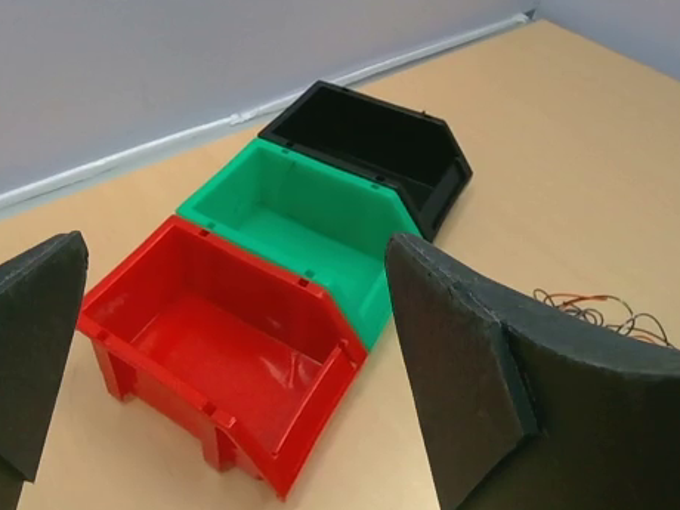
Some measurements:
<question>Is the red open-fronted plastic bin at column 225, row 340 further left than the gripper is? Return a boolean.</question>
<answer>True</answer>
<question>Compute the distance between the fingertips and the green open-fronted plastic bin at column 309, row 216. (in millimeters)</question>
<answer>400 millimeters</answer>
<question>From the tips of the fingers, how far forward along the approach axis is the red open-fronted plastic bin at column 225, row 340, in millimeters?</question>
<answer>110 millimeters</answer>
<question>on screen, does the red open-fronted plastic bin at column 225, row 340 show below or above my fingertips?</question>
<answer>Below</answer>
